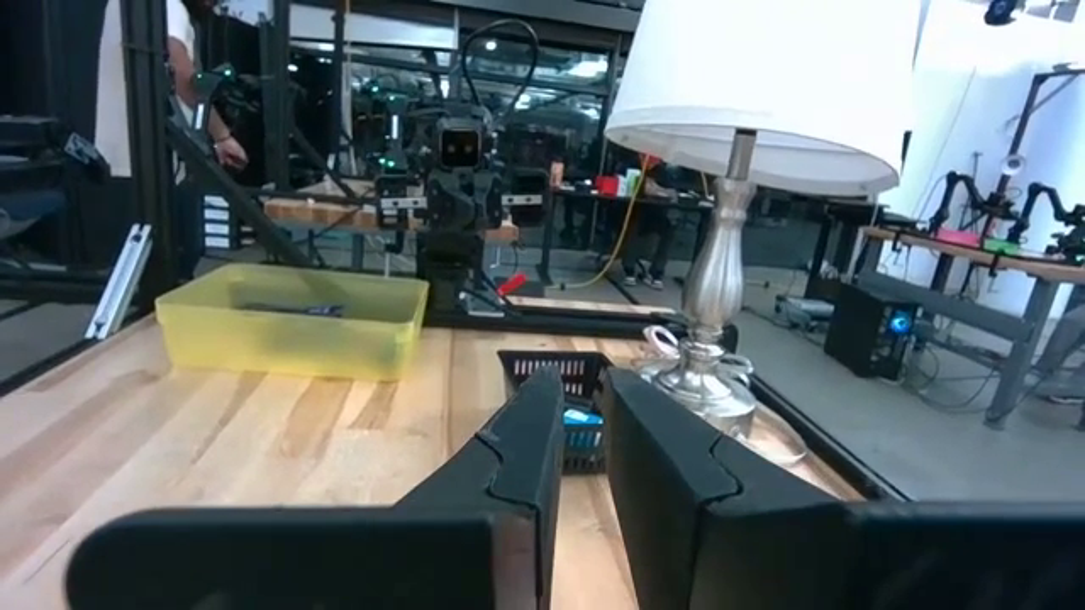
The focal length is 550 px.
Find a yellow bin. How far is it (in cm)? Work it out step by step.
Location: (224, 332)
Endpoints: (156, 310), (419, 330)
Size in the image = sqrt((419 - 156)^2 + (330 - 310)^2) = 264 px
Real size: about 25.0 cm
Distance from the camera = focal length * real size / size in the image = 550 * 25.0 / 264 = 52.1 cm
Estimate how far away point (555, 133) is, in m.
4.26
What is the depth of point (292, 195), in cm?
186.3
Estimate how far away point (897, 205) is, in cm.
399.5
